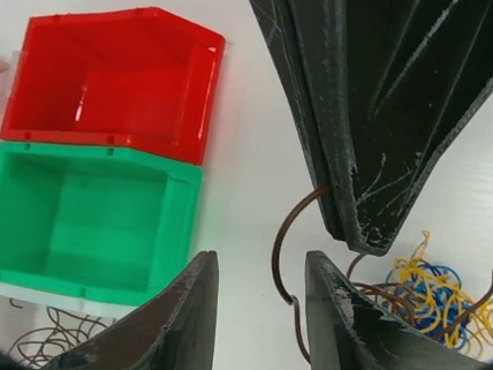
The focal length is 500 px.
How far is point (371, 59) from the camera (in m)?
0.104
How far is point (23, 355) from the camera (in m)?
0.471
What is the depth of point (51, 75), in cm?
47.8
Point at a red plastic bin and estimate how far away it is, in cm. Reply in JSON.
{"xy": [118, 68], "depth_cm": 50.6}
